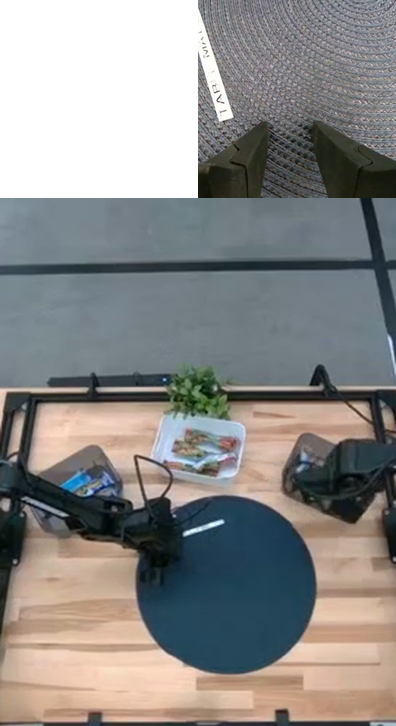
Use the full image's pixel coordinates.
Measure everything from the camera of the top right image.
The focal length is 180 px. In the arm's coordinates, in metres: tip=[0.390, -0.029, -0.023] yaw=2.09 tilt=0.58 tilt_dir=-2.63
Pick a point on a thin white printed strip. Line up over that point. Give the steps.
Thin white printed strip: pixel (207, 59)
Where the gripper would land: (291, 131)
Error right in the image ≈ -0.053 m
Error up in the image ≈ 0.045 m
Image right, in the arm's axes = (cos(yaw), sin(yaw)) = (cos(2.09), sin(2.09)) = (-0.496, 0.868)
Image up, in the arm's axes = (-sin(yaw), cos(yaw)) = (-0.868, -0.496)
Move = error right × image right + error up × image up = -0.053 × (-0.496, 0.868) + 0.045 × (-0.868, -0.496) = (-0.013, -0.068) m
New position = tip + move = (0.390, -0.029) + (-0.013, -0.068) = (0.377, -0.097) m
Distance to move = √((-0.013)² + (-0.068)²) = 0.069 m
Lined up before moving (within 0.02 m)? 0.069 ≥ 0.02, so no
